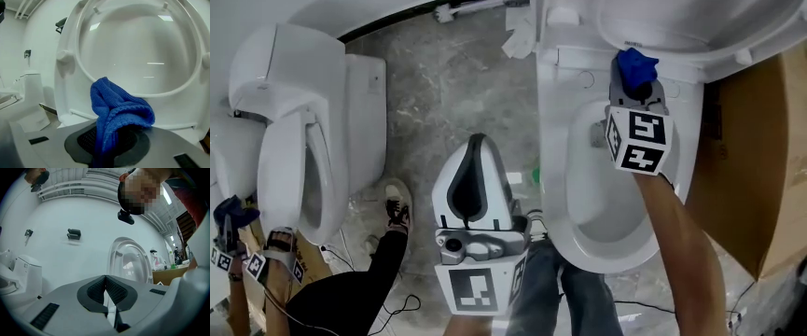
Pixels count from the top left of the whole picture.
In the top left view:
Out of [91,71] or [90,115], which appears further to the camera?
[91,71]

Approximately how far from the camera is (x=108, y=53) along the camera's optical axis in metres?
0.17

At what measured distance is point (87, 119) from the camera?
143 mm

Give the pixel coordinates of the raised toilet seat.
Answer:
[177,88]

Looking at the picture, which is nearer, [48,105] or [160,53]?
[160,53]

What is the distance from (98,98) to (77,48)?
0.19 meters

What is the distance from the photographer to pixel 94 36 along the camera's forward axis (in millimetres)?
183

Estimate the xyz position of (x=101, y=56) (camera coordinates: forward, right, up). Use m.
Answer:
(0.174, -0.009, 0.076)

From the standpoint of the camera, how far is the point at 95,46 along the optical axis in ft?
0.60

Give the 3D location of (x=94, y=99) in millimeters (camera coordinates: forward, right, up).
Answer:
(92, -15, -22)

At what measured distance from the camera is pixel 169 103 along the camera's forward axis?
9.7cm

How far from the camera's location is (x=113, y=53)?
0.16 metres

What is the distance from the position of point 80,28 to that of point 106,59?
0.17 m

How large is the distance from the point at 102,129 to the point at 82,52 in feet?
0.70

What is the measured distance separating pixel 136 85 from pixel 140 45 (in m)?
0.10

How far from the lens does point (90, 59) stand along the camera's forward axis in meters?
0.19

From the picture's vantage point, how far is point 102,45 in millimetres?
173

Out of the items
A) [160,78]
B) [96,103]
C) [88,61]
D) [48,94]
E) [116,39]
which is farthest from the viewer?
[48,94]
